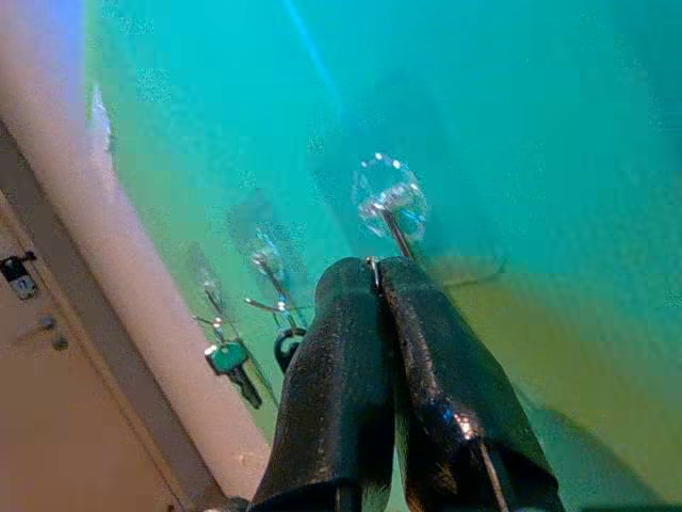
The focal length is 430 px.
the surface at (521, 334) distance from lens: 10.6 centimetres.
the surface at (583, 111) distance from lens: 7.5 centimetres.
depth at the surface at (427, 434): 6.1 centimetres.
